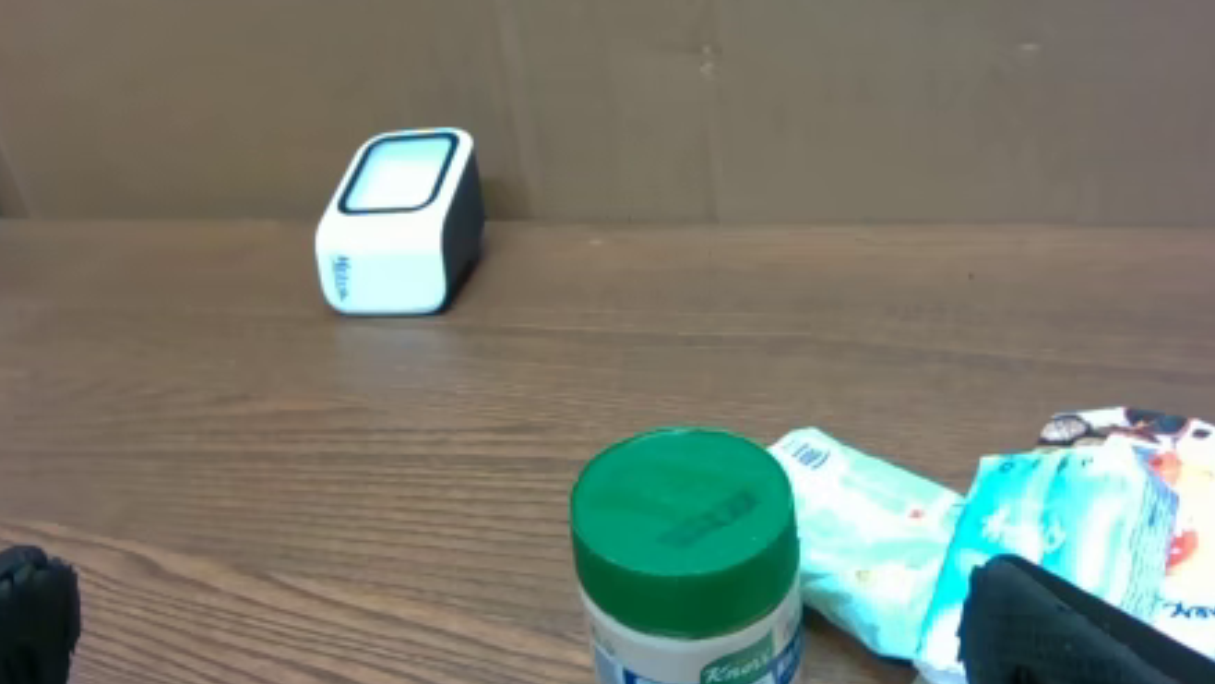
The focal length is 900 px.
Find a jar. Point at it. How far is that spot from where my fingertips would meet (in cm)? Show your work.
Where the fingertips would meet: at (535, 597), depth: about 9.5 cm
Jar: at (684, 522), depth: about 25.0 cm
Ahead = object depth - fingertip depth = 25.0 - 9.5 = 15.5 cm
Right of the fingertips: about 4.1 cm
Down from the fingertips: about 3.6 cm
Total distance = sqrt(ahead^2 + right^2 + down^2) = sqrt(15.5^2 + 4.1^2 + 3.6^2) = 16.4 cm
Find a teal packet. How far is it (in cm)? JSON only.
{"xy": [873, 510], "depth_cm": 32.4}
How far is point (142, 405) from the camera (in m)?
0.530
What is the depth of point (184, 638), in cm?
35.4
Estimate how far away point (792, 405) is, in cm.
42.8
